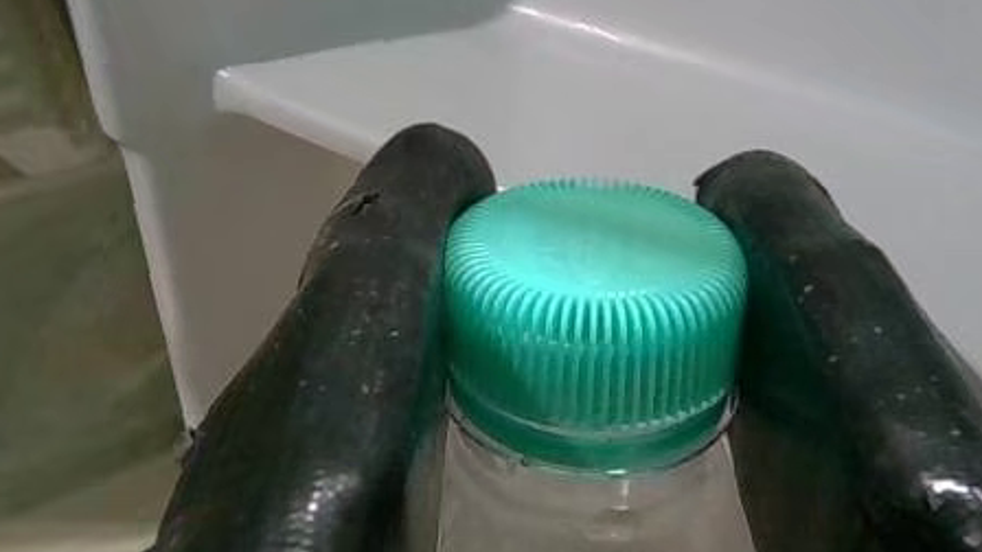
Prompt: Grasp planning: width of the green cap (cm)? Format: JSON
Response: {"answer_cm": 2.5}

